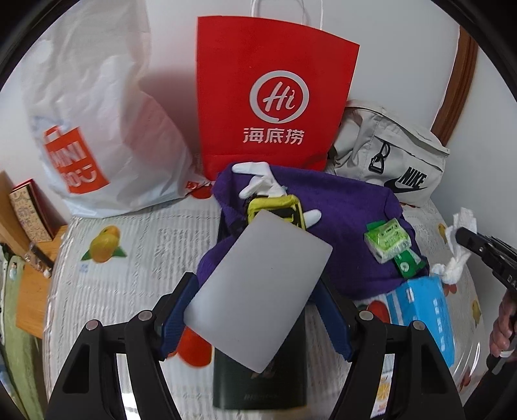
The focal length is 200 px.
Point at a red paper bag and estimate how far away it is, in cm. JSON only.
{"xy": [275, 97], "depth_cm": 23.2}
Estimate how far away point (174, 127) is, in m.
0.243
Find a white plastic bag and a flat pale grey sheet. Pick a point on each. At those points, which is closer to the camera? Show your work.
White plastic bag: at (97, 129), depth ≈ 13.5 cm
Flat pale grey sheet: at (258, 268), depth ≈ 10.0 cm
Depths: 10.0 < 13.5
Answer: flat pale grey sheet
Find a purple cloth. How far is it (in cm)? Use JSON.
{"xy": [349, 210], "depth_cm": 33.0}
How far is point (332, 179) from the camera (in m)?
0.334
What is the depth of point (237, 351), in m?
0.078
